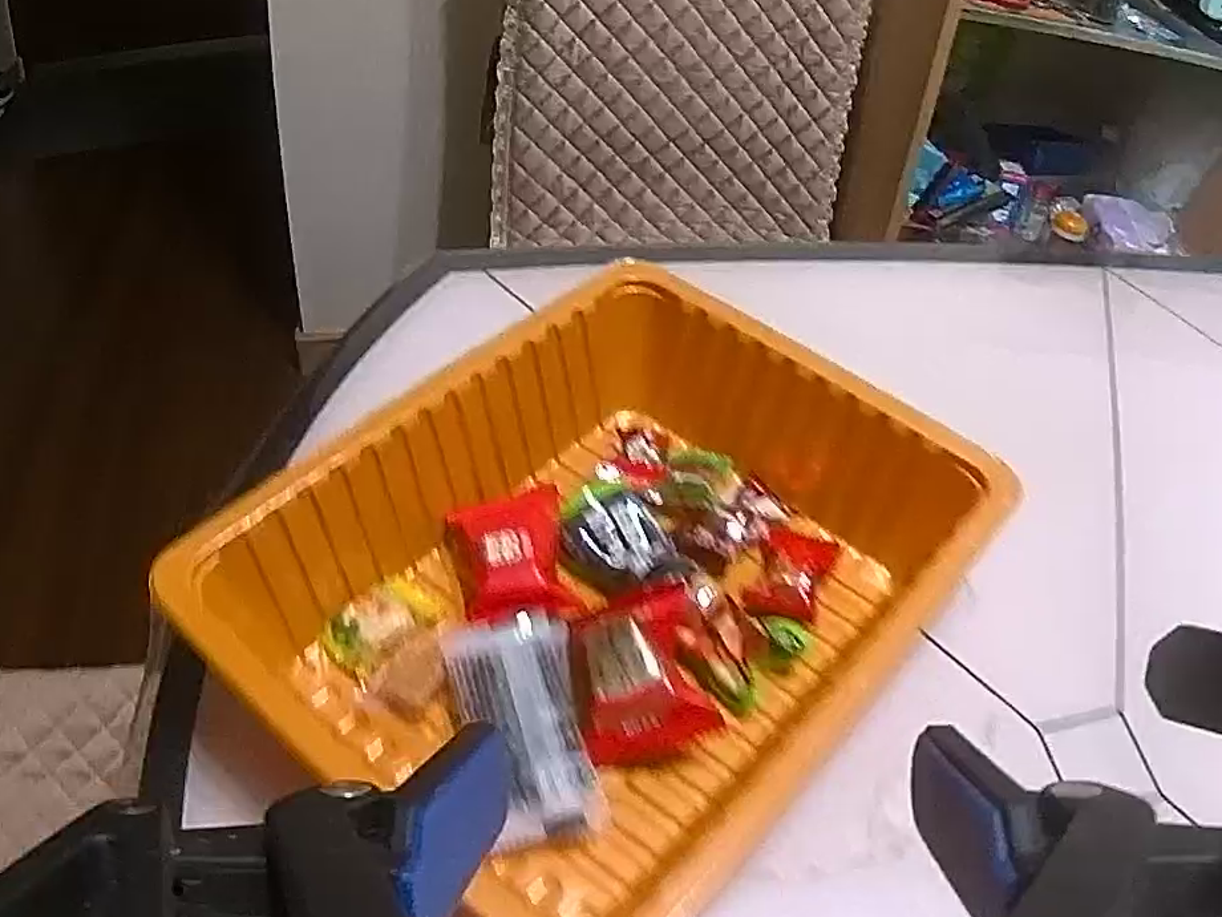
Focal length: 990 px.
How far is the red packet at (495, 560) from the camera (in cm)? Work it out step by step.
Real span ≈ 4.3 cm
Opposite edges: (456, 569), (559, 548)
Span in pixels = √((559 − 456)² + (569 − 548)²) = 105 px
Distance from the camera = focal length × real span / span in pixels = 990 × 4.3 / 105 = 40.5 cm
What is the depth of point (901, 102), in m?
1.050
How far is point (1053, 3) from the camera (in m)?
0.979
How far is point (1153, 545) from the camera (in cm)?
48.3
